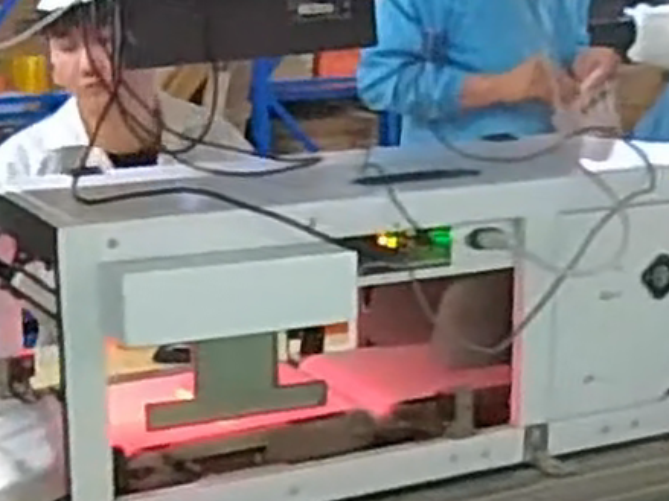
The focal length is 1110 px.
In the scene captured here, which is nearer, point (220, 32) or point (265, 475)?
point (265, 475)

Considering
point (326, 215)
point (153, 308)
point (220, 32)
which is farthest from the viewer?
point (220, 32)

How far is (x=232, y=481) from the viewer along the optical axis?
1.147 m

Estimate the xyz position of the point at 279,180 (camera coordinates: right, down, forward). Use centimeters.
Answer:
(-6.4, -8.1, 128.0)

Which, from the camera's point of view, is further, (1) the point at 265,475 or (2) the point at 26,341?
(2) the point at 26,341

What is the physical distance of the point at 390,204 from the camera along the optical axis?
113.8cm

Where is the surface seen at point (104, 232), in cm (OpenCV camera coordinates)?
(-20.3, -1.6, 95.9)

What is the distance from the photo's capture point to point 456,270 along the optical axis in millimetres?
1188

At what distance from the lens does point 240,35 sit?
1.437 m

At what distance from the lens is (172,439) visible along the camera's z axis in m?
1.125

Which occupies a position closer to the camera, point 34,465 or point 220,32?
point 34,465

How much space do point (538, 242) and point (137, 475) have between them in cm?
48.6

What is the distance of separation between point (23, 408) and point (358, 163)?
1.636ft

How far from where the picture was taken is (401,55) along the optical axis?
2196 millimetres

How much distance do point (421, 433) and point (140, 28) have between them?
1.930 ft

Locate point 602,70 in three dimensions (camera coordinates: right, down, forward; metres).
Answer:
(0.520, -0.354, 2.285)

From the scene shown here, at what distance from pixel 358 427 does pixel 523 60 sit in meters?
1.260

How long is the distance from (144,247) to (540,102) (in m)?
1.414

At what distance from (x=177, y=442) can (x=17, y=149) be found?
31.23 inches

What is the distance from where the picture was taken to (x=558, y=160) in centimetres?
134.8

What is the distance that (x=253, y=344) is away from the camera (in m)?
1.175

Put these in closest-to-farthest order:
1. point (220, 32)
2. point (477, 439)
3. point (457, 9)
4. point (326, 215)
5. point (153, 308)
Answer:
point (153, 308), point (326, 215), point (477, 439), point (220, 32), point (457, 9)

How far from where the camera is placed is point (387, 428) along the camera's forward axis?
1.258 m
